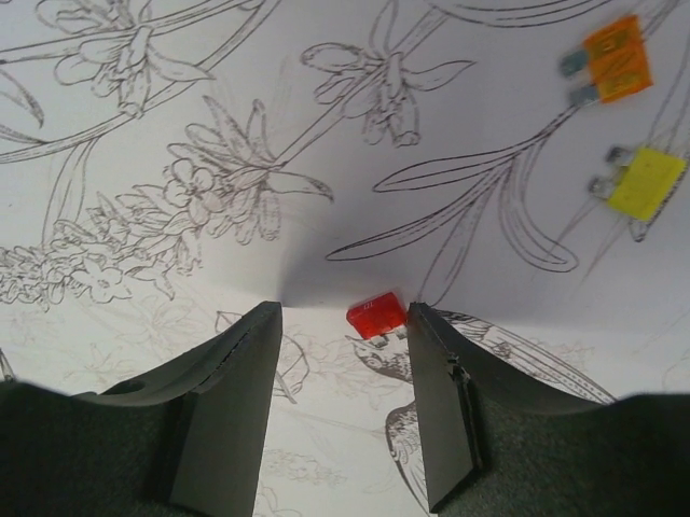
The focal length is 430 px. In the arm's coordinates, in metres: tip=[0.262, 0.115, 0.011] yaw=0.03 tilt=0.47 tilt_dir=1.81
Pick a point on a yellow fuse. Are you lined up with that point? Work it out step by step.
Yellow fuse: pixel (652, 172)
Where the gripper would land: (334, 304)
Error right in the picture ~ 0.094 m
Error up in the picture ~ 0.051 m
Picture right, in the arm's axes = (cos(yaw), sin(yaw)) = (cos(0.03), sin(0.03)) = (1.000, 0.030)
Picture up, in the arm's axes = (-sin(yaw), cos(yaw)) = (-0.030, 1.000)
Move = error right * picture right + error up * picture up = 0.094 * (1.000, 0.030) + 0.051 * (-0.030, 1.000) = (0.092, 0.054) m
New position = tip + move = (0.262, 0.115) + (0.092, 0.054) = (0.354, 0.169) m
Length of the move = sqrt(0.092**2 + 0.054**2) = 0.107 m
Lined up (within 0.02 m)? 0.107 >= 0.02, so no
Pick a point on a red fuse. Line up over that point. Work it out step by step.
Red fuse: pixel (377, 317)
Where the gripper would land: (334, 304)
Error right in the picture ~ 0.016 m
Error up in the picture ~ -0.003 m
Picture right, in the arm's axes = (cos(yaw), sin(yaw)) = (cos(0.03), sin(0.03)) = (1.000, 0.030)
Picture up, in the arm's axes = (-sin(yaw), cos(yaw)) = (-0.030, 1.000)
Move = error right * picture right + error up * picture up = 0.016 * (1.000, 0.030) + (-0.003) * (-0.030, 1.000) = (0.016, -0.003) m
New position = tip + move = (0.262, 0.115) + (0.016, -0.003) = (0.278, 0.112) m
Length of the move = sqrt(0.016**2 + (-0.003)**2) = 0.016 m
Lined up already (within 0.02 m)? 0.016 < 0.02, so yes
